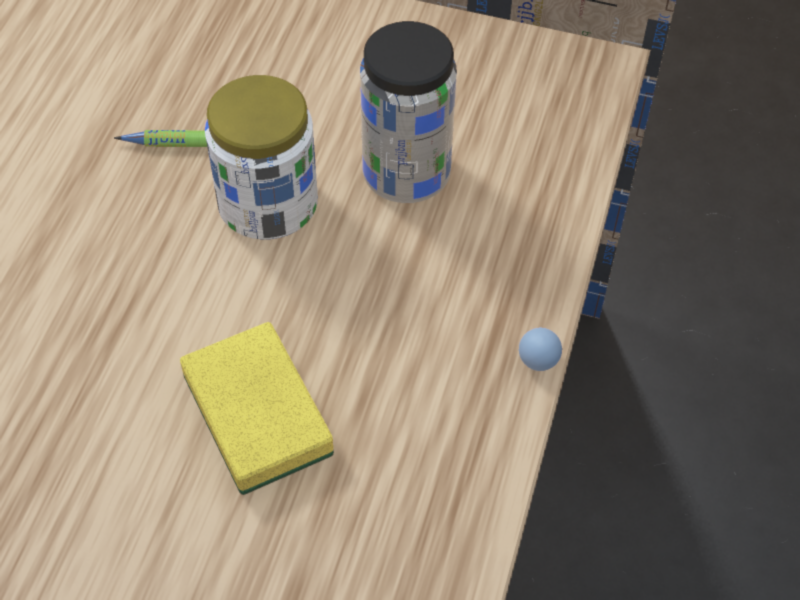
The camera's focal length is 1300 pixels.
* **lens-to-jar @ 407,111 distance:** 984 millimetres
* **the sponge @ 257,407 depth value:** 941 millimetres
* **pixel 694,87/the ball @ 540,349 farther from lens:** pixel 694,87
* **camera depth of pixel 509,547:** 908 millimetres
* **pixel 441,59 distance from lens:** 979 millimetres
